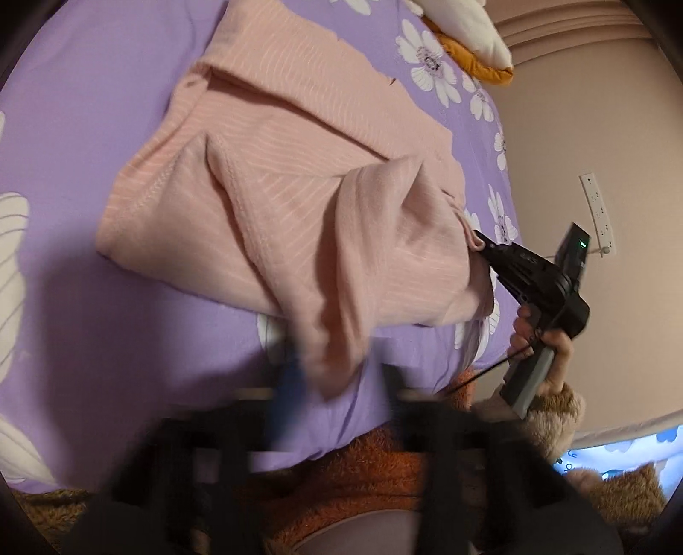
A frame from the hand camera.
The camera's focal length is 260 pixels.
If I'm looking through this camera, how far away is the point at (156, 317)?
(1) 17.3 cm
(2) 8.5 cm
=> 2
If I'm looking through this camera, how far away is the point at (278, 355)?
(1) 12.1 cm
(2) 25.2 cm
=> 1
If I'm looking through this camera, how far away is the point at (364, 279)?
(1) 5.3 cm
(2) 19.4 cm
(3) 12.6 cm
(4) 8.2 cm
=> 3
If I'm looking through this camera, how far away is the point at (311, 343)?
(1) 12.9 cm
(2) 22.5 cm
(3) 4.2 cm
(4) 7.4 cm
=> 1
